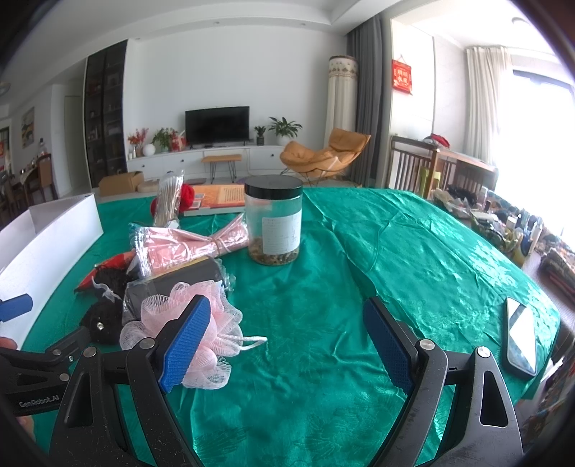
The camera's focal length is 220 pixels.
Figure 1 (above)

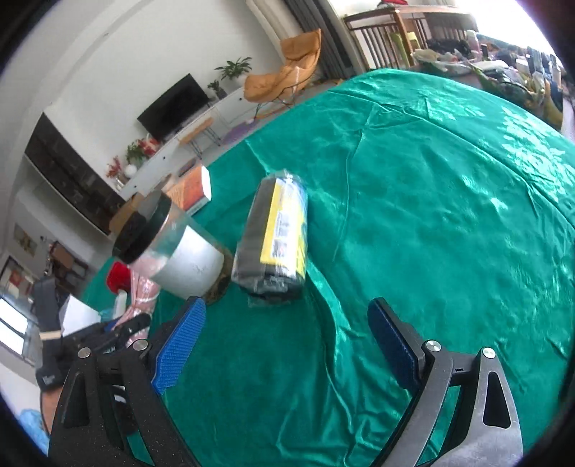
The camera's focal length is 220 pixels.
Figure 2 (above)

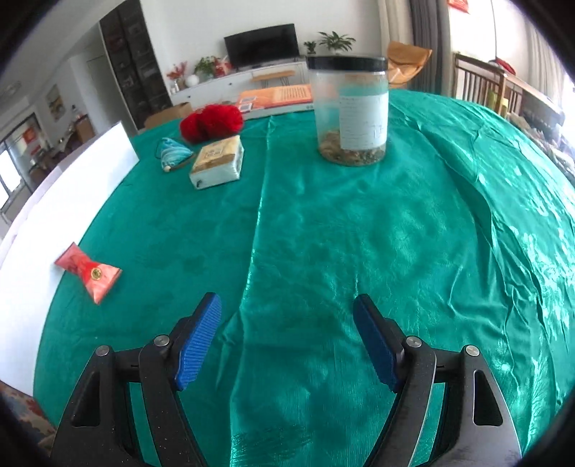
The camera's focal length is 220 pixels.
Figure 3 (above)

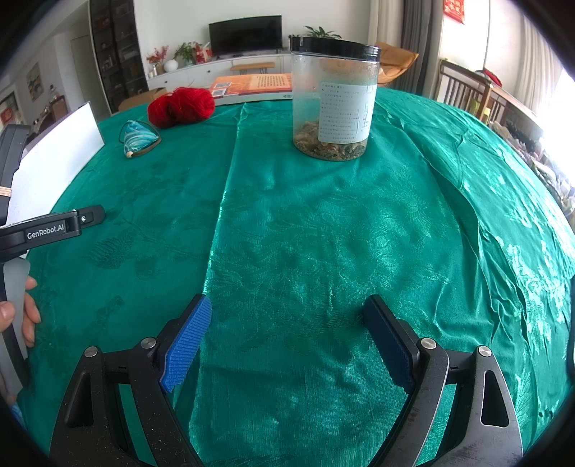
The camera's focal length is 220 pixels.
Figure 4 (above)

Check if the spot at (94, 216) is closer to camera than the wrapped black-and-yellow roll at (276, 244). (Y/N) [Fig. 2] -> N
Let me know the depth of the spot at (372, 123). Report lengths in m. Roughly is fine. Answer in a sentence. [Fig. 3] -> From the lens, the spot at (372, 123) is about 0.19 metres away.
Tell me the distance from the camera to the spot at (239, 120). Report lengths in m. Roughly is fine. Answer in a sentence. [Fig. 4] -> The range from the camera to the spot at (239, 120) is 0.28 metres.
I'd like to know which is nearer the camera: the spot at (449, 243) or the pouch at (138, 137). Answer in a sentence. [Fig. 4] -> Of the spot at (449, 243) and the pouch at (138, 137), the one in front from the camera's view is the spot at (449, 243).
